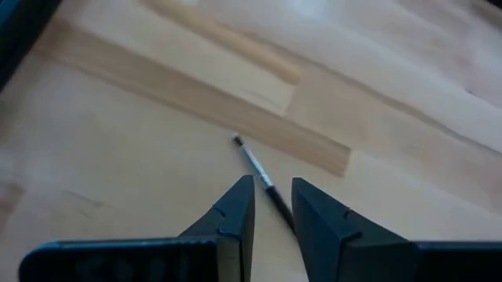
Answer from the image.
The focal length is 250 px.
Q1. How should I move, left or right, to get my gripper in line with the thin dark makeup brush @ <252, 160>?
A1. left

Q2. How far must the jaws travel forward to reach the level of the thin dark makeup brush @ <252, 160>? No need to be exact. Say it as you would aloud.
A2. five centimetres

